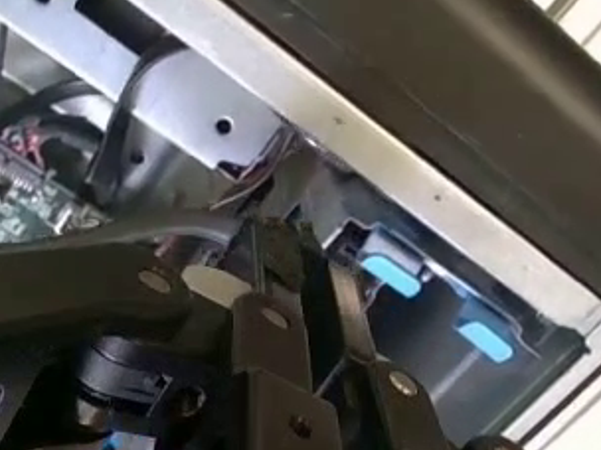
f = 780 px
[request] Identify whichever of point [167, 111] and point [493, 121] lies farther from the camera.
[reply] Point [167, 111]
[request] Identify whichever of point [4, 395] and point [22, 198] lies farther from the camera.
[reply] Point [22, 198]
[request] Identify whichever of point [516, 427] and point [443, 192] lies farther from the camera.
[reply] Point [516, 427]
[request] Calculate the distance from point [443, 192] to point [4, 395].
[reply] ~11.1 cm
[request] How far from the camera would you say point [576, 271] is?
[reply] ~18.4 cm
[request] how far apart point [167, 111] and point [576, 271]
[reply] ~12.1 cm
